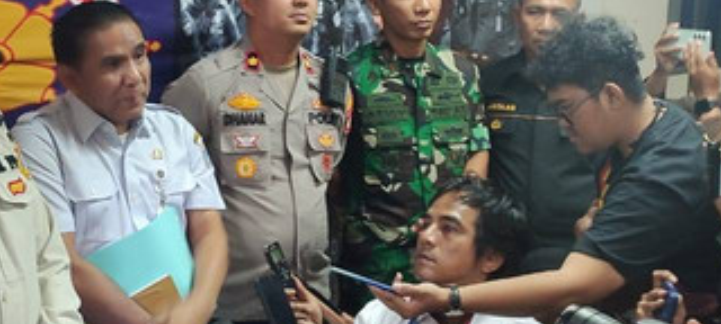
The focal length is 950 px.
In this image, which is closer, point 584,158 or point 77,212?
point 77,212

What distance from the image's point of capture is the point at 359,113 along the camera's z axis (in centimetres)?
291

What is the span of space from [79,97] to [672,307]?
1.55 meters

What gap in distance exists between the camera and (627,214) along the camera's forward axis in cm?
251

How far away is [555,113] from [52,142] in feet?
4.80

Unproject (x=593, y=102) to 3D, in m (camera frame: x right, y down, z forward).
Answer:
(0.59, -0.15, 2.53)

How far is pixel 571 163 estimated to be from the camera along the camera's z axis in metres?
2.95

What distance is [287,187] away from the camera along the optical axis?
273 cm

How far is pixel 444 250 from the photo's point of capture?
240 centimetres

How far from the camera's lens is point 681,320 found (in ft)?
7.95

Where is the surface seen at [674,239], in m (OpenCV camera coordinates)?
(0.80, 0.20, 2.55)

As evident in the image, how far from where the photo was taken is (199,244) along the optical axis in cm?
244

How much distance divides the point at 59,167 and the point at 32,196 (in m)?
0.28

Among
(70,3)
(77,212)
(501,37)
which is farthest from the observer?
(501,37)

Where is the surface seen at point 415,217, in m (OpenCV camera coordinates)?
(0.16, 0.17, 2.92)

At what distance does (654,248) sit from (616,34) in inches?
23.2

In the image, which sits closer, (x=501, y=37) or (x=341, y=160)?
(x=341, y=160)

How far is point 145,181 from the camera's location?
2.34m

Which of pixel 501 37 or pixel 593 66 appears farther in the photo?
pixel 501 37

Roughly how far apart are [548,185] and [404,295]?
0.91 m

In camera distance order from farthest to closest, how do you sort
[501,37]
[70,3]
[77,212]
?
[501,37] → [70,3] → [77,212]

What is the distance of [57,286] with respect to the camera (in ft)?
6.49

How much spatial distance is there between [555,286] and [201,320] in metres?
0.88
